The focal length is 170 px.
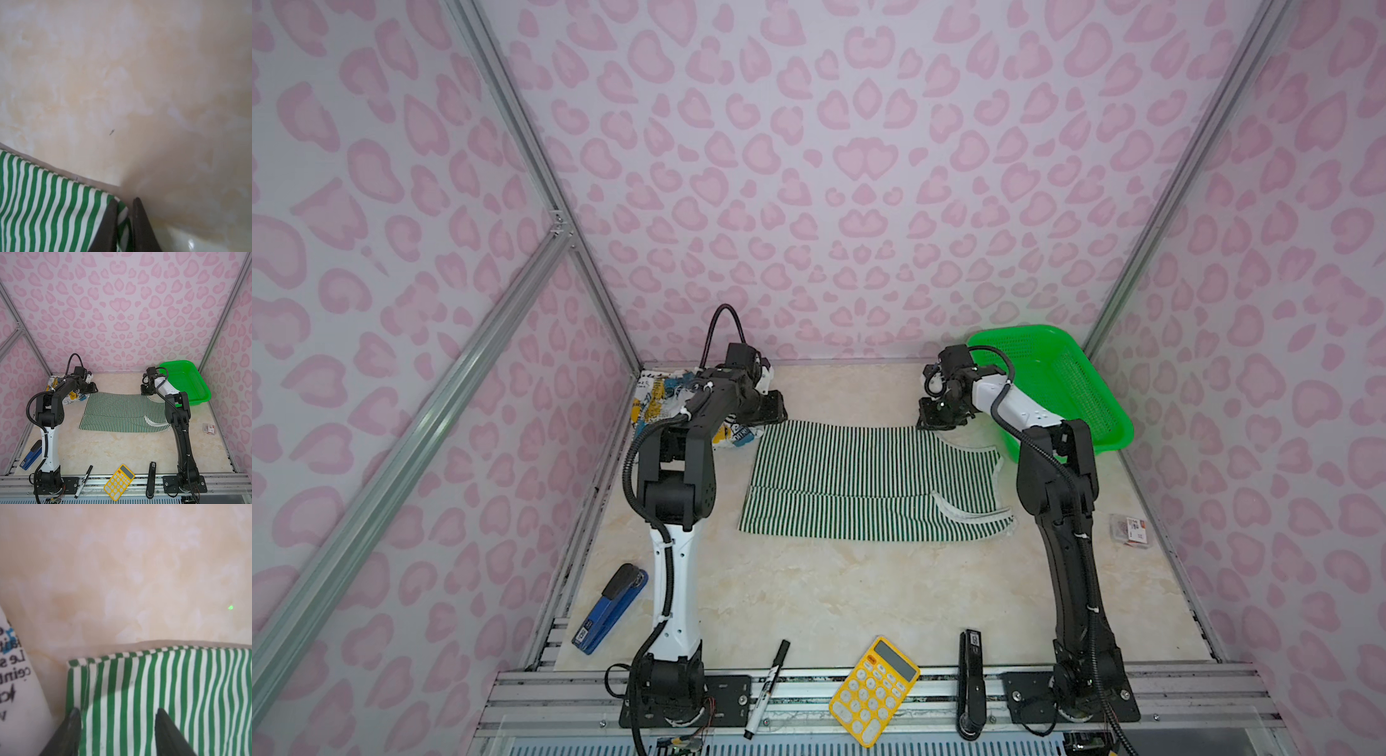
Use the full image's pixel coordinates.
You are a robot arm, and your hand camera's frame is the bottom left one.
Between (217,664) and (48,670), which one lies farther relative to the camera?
(217,664)

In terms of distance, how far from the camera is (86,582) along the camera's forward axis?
98mm

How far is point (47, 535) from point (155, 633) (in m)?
0.09

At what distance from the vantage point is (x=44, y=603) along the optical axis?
91 millimetres

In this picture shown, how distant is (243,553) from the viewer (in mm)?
139

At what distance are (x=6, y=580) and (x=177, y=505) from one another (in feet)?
0.38

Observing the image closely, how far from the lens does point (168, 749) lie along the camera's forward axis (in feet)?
0.24

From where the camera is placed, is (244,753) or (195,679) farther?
(244,753)

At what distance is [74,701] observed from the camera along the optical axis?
103 mm

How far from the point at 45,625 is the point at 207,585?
0.380 feet

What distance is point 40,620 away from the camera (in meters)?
0.09

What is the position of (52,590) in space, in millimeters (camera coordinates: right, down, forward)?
(-41, -20, 92)

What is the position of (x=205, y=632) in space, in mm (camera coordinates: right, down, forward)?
(61, 1, 134)

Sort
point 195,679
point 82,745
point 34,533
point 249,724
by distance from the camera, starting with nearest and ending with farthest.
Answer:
point 34,533, point 82,745, point 195,679, point 249,724

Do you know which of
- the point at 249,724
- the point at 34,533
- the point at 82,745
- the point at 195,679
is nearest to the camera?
the point at 34,533

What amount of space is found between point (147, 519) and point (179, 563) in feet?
0.12

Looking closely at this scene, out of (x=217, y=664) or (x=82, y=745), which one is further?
(x=217, y=664)

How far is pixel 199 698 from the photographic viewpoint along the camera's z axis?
0.456ft

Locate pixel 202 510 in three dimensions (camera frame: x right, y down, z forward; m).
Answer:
(0.055, -0.080, 0.121)

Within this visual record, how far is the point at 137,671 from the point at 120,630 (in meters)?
0.03

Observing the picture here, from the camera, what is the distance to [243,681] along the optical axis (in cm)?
15.5

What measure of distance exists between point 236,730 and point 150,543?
0.538ft

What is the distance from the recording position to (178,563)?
0.12 meters
